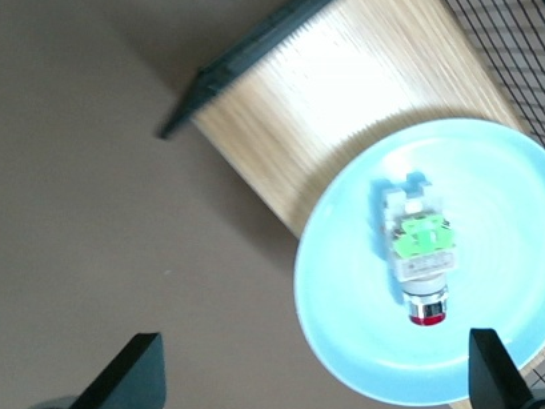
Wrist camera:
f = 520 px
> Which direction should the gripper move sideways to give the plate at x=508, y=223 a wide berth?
left
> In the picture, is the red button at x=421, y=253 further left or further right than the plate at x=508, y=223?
left
